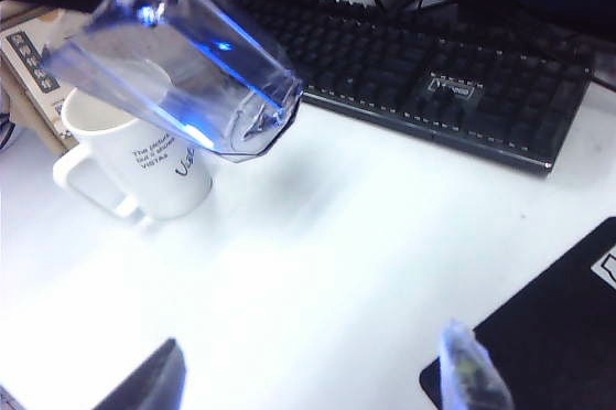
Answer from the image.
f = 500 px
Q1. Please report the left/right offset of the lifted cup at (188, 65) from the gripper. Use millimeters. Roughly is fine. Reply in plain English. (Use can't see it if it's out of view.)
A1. It comes to 64mm left.

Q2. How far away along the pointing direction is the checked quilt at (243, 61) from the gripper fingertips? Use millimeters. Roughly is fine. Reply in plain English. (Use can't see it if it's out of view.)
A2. can't see it

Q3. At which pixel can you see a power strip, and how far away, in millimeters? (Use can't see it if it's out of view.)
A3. can't see it

